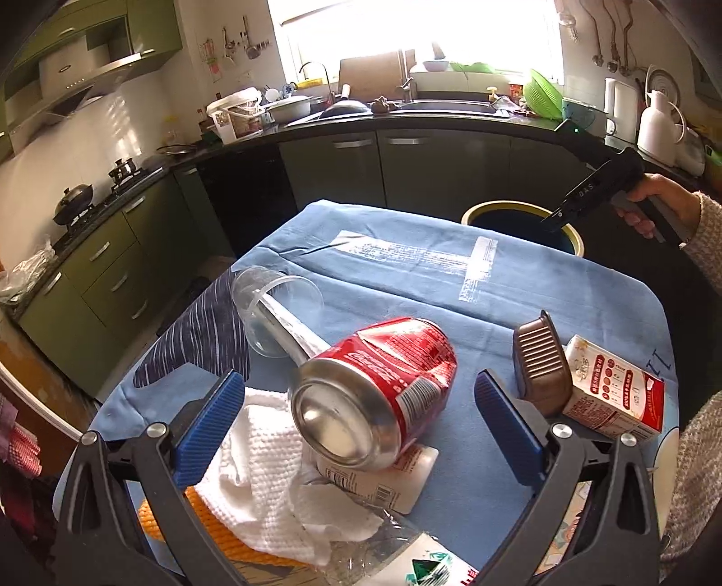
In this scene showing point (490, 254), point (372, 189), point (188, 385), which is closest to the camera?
point (188, 385)

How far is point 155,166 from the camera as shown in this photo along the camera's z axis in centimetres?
133.3

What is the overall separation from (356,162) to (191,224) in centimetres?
121.5

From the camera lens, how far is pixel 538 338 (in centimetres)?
17.1

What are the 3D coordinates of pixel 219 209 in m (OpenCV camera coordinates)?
(-0.766, -0.474, 1.344)

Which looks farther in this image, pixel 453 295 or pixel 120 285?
pixel 120 285

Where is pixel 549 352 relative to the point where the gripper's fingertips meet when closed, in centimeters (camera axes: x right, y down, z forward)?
(13.6, 0.6, 3.1)

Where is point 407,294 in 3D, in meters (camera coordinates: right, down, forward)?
(0.052, -0.001, 0.296)

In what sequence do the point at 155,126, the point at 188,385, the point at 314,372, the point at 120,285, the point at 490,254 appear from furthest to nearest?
the point at 155,126
the point at 120,285
the point at 490,254
the point at 188,385
the point at 314,372

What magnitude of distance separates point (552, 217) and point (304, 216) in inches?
14.54

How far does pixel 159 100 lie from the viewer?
1311 millimetres

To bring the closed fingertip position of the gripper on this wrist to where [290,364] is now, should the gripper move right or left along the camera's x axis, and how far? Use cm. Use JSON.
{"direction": "left", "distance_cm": 6.5}

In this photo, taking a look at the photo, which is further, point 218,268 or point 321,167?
point 218,268

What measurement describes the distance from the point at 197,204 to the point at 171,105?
1056 millimetres

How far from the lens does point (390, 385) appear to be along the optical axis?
0.406ft

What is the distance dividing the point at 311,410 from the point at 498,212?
0.55 meters

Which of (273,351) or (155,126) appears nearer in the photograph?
(273,351)

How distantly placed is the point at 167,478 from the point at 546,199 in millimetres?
944

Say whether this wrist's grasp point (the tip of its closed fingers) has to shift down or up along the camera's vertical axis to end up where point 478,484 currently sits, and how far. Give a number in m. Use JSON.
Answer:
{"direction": "down", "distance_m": 0.102}

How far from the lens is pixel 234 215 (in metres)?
1.33

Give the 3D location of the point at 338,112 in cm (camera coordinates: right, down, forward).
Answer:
(-8.1, -72.8, 92.5)

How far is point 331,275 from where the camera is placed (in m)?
0.34

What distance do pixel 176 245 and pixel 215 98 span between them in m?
1.03

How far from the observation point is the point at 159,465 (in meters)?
0.05

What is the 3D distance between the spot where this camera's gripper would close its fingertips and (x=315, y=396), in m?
0.03

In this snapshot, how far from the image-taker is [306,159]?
0.93m

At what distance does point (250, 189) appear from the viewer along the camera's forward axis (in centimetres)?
115.0
